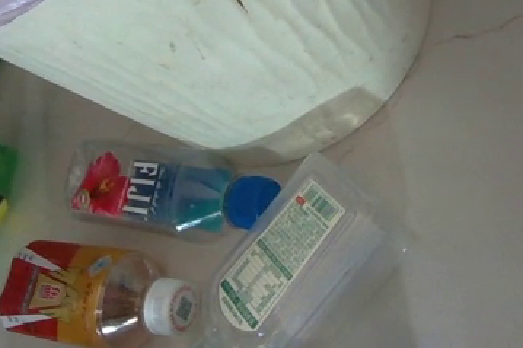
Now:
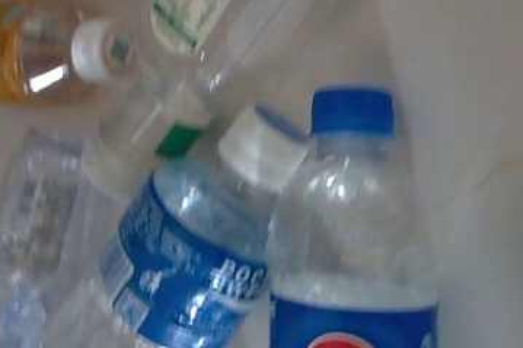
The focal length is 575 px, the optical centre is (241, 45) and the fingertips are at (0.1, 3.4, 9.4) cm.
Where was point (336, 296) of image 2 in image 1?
out of view
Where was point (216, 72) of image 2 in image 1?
out of view
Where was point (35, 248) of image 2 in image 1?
out of view
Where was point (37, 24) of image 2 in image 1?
[117, 276]
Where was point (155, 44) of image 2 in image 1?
[220, 316]
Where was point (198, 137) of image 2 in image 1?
out of view
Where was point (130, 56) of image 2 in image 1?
[192, 314]
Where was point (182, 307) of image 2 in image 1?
out of view
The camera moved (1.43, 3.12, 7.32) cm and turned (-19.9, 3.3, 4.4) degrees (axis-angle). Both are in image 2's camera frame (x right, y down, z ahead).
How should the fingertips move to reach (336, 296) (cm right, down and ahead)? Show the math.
In image 1: out of view, so can't triangulate
Depth ≈ 17.9 cm
Right of the camera = (x - centre x) · depth / focal length = (336 - 241) · 17.9 / 575 = 3.0 cm
Down from the camera = (y - centre y) · depth / focal length = (296 - 45) · 17.9 / 575 = 7.8 cm
From the fingertips = (right, down, depth) - fingertips = (3.0, 7.8, 17.9) - (0.1, 3.4, 9.4) = (2.9, 4.4, 8.5) cm
Between the fingers? no
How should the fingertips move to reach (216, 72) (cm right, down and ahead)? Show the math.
In image 1: out of view, so can't triangulate
Depth ≈ 22.6 cm
Right of the camera = (x - centre x) · depth / focal length = (216 - 241) · 22.6 / 575 = -1.0 cm
Down from the camera = (y - centre y) · depth / focal length = (72 - 45) · 22.6 / 575 = 1.1 cm
From the fingertips = (right, down, depth) - fingertips = (-1.0, 1.1, 22.6) - (0.1, 3.4, 9.4) = (-1.1, -2.3, 13.2) cm
Between the fingers? no
